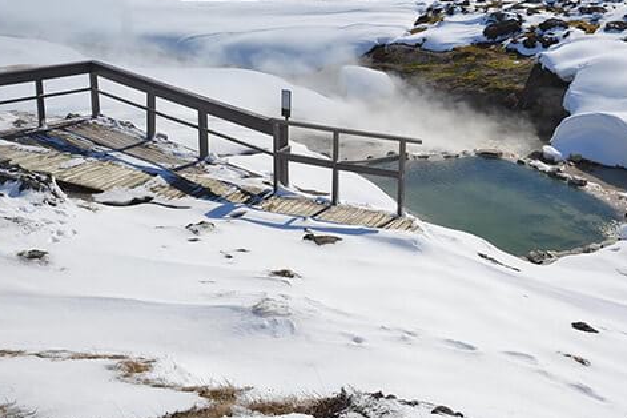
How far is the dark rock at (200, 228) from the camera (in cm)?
790.6
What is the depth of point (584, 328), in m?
7.406
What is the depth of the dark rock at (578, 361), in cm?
651.2
